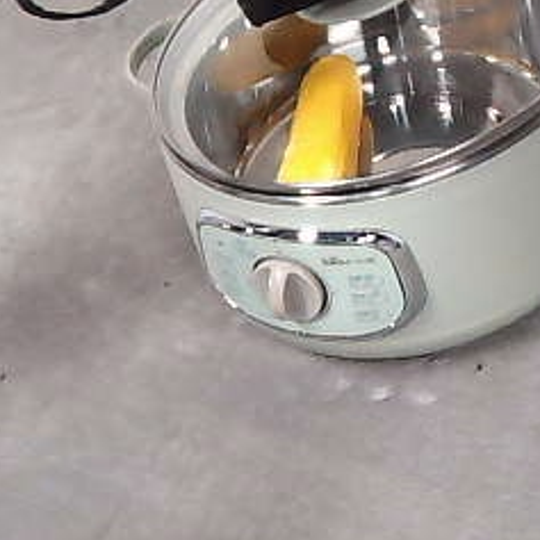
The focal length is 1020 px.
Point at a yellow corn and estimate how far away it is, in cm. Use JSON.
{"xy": [324, 140], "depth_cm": 55.1}
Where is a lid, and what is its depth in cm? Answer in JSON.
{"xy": [465, 64], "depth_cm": 59.4}
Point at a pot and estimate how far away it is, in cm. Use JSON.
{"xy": [486, 190], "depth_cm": 46.2}
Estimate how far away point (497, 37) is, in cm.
56.9
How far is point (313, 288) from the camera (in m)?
0.50
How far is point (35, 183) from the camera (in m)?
0.76
